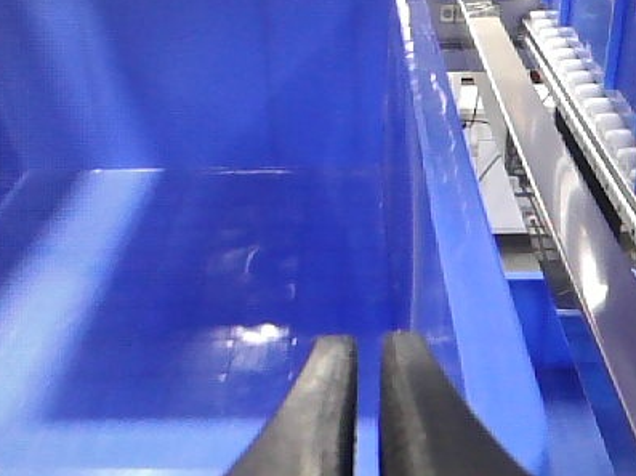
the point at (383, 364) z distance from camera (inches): 4
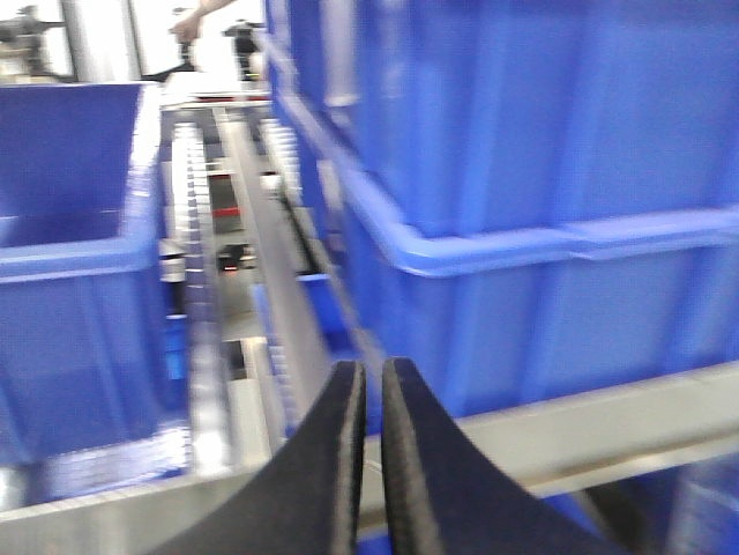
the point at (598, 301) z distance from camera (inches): 17
